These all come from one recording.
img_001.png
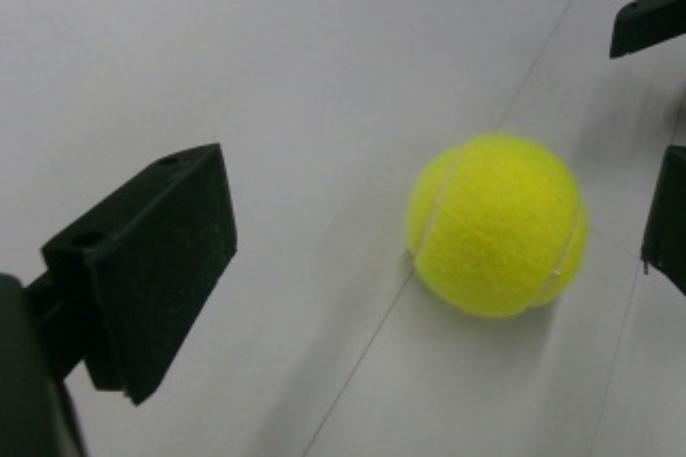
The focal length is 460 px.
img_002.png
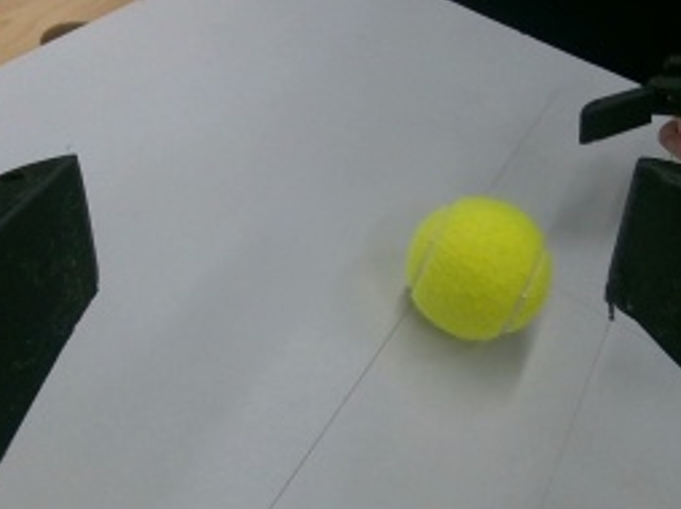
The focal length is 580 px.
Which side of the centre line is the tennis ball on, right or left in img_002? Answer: Right.
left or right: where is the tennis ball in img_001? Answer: Right.
